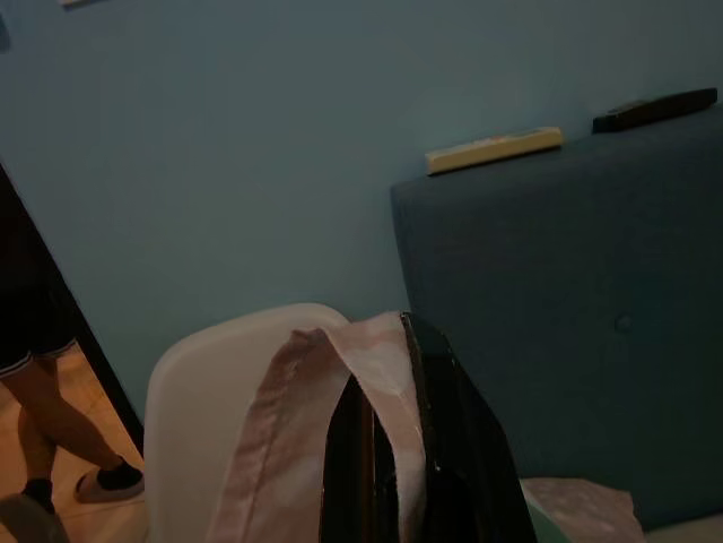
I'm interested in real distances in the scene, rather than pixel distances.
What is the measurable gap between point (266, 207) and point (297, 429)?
1.611ft

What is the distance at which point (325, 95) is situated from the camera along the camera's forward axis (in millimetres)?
543

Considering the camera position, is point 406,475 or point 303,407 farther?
point 303,407

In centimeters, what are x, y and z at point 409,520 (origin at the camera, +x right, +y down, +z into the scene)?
(0.6, 3.4, 6.0)

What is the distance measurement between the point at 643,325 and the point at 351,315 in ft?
1.158

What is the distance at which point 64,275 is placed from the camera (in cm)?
60.3

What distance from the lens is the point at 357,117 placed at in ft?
1.806

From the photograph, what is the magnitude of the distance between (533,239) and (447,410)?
1.528 ft

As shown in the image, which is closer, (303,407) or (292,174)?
(303,407)

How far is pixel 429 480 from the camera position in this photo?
0.201 feet

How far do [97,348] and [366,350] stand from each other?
0.676 metres

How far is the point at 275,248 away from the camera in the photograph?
0.590m

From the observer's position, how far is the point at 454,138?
22.05 inches

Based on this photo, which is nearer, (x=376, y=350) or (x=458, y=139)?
(x=376, y=350)

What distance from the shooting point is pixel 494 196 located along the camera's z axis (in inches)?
19.28

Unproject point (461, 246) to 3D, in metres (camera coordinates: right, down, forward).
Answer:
(0.107, -0.020, 0.500)

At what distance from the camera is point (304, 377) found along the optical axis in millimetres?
111

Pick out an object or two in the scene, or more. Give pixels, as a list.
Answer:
- pink hem [340, 375]
